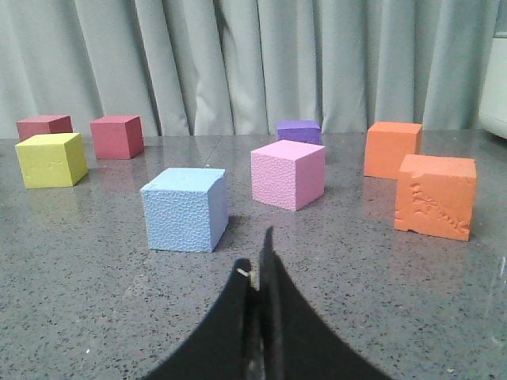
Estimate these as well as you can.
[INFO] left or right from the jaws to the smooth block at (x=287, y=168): Right
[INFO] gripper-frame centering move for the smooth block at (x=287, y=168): 3 centimetres to the right, 6 centimetres down
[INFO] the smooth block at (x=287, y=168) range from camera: 41 centimetres
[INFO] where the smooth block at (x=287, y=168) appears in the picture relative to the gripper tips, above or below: Above
